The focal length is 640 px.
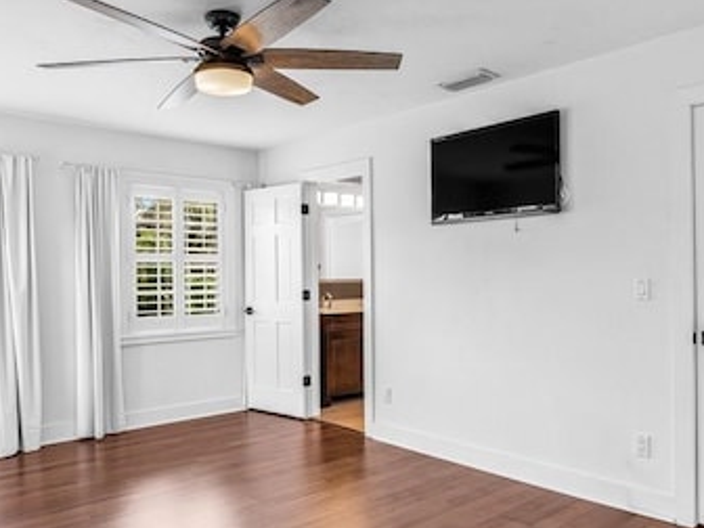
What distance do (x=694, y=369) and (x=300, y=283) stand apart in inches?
133

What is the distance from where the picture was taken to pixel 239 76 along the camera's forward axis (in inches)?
114

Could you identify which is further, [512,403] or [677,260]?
[512,403]

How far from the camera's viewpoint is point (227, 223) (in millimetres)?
6259

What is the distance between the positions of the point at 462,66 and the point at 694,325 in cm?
196

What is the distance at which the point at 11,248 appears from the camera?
477cm

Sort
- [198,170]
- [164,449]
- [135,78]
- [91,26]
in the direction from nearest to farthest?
1. [91,26]
2. [135,78]
3. [164,449]
4. [198,170]

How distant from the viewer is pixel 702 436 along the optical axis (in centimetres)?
332

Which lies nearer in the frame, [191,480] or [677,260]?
[677,260]

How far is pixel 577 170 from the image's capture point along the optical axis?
388 centimetres

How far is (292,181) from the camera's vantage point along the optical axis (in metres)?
6.00

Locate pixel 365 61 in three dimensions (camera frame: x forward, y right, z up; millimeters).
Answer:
(2850, 58, 887)

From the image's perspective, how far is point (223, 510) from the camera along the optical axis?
11.6 feet

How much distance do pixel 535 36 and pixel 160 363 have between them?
4.09 m

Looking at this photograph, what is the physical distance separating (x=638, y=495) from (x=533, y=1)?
105 inches

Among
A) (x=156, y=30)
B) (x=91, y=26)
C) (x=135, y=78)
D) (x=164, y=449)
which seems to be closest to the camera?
(x=156, y=30)

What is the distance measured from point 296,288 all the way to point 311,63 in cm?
317

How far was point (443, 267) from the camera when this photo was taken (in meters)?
4.67

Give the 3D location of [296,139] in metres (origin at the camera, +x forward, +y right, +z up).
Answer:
(5.93, -0.52, 1.14)

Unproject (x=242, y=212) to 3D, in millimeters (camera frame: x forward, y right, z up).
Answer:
(6352, -1098, 503)

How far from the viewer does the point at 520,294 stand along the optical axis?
164 inches

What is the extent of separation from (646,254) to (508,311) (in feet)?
3.18
